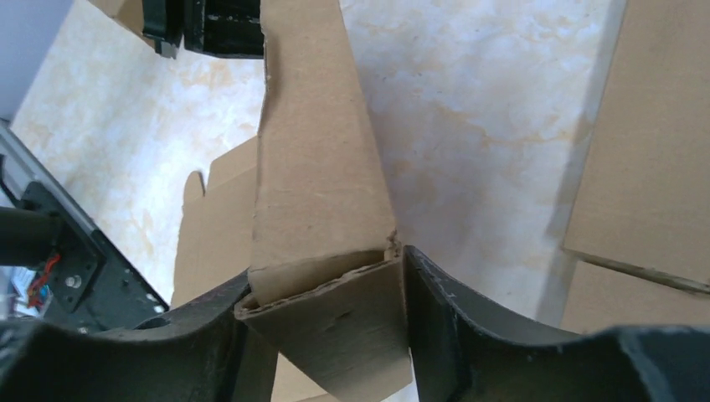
Which vertical rule-of-thirds line is the cardboard at x=614, y=299 farther from: left or right? Answer: left
Does the left half of the photo contain more or less of the plain brown corrugated paper box at x=640, y=222 than the right half? Answer: less
Say the cardboard at x=614, y=299 is blown rightward. Does it drift toward the edge or the middle of the image? Answer: the edge
